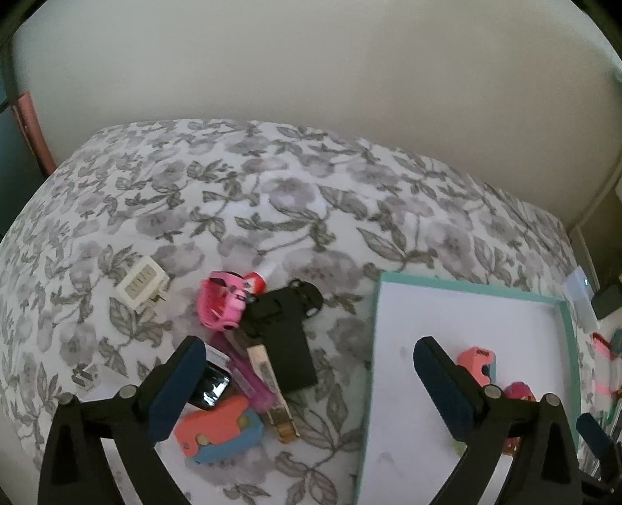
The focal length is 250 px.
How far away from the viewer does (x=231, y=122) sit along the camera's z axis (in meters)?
0.442

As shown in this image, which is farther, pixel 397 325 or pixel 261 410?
pixel 397 325

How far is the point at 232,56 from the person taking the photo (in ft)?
1.221

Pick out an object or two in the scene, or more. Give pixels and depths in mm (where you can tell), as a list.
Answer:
- small white plug [86, 377]
- pink toy [221, 303]
- purple stick [244, 375]: 163 mm
- smartwatch [211, 387]: 151 mm
- white plug adapter [141, 287]: 202 mm

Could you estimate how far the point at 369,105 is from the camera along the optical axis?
396 millimetres

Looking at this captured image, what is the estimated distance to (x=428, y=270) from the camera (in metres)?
0.256

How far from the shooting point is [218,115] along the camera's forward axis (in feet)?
1.557

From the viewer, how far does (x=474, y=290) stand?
0.217 meters

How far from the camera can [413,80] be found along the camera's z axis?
335mm

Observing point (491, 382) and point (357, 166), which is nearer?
point (491, 382)

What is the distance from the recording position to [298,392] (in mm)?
181

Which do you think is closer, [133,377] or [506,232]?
[133,377]

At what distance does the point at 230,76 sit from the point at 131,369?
20.72 inches

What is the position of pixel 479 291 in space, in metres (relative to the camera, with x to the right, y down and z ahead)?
(0.175, 0.038, 0.217)

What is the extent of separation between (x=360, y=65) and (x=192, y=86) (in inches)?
14.36

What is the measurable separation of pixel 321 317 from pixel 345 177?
20.6cm

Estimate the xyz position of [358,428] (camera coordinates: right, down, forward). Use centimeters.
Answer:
(3.9, 14.1, 16.4)

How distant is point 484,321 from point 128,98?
893mm
